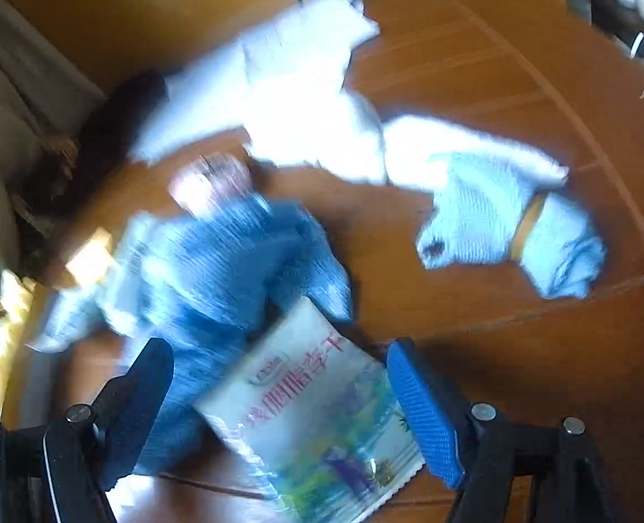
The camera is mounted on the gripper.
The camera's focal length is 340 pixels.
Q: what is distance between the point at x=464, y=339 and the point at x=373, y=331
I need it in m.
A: I'd say 0.038 m.
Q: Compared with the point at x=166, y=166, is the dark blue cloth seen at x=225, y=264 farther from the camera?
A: no
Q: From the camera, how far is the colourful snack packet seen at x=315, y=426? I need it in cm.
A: Its depth is about 11.2 cm.
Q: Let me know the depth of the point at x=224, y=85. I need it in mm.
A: About 343 mm.
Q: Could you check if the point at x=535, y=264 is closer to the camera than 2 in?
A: no
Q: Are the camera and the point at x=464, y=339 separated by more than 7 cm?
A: yes
